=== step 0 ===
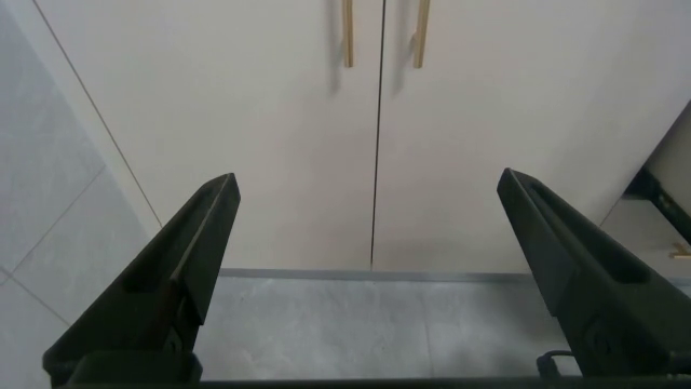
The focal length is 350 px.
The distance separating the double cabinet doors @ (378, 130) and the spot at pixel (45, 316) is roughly 49.3cm.
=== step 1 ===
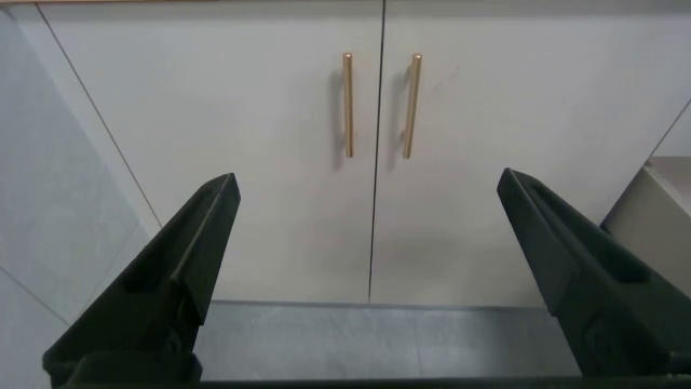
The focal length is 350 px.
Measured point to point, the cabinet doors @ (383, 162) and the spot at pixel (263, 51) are 22.0cm apart.
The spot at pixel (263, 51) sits 41.0cm from the camera.
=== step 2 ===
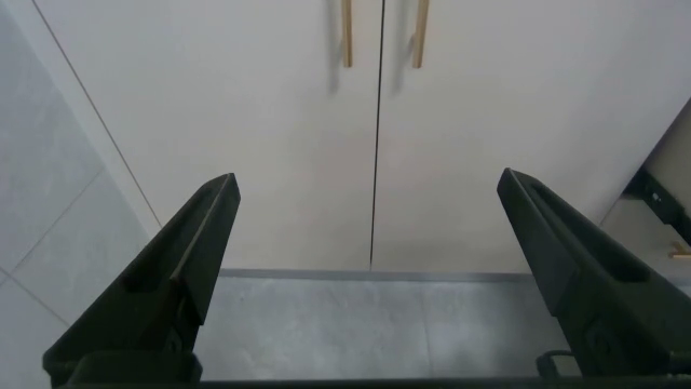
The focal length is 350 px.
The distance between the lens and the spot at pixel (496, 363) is 68.9cm.
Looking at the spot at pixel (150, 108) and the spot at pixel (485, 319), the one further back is the spot at pixel (485, 319).
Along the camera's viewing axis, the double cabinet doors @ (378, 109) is 47.0cm out.
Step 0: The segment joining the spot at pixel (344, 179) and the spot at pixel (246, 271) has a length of 40.5cm.
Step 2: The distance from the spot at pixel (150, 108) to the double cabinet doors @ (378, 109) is 29.8cm.
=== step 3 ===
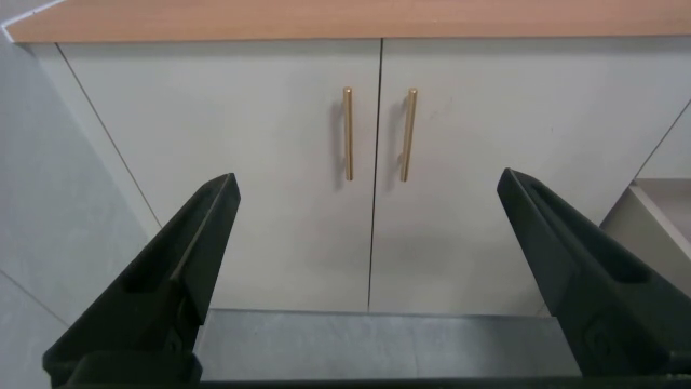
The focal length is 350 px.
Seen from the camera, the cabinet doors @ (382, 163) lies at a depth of 52.1cm.
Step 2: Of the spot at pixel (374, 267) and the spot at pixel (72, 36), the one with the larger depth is the spot at pixel (374, 267).
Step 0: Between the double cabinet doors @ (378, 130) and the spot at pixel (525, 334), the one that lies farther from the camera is the spot at pixel (525, 334).
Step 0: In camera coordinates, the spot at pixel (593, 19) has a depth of 38.6cm.
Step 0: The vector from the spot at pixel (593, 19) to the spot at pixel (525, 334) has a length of 59.3cm.
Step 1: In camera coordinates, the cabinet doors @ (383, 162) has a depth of 52.2cm.
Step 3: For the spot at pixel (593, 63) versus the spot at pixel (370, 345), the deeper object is the spot at pixel (370, 345).
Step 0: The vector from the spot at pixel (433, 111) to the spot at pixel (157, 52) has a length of 34.3cm.
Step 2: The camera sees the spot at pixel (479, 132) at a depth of 48.7cm.
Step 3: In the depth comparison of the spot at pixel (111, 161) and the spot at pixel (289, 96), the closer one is the spot at pixel (289, 96).
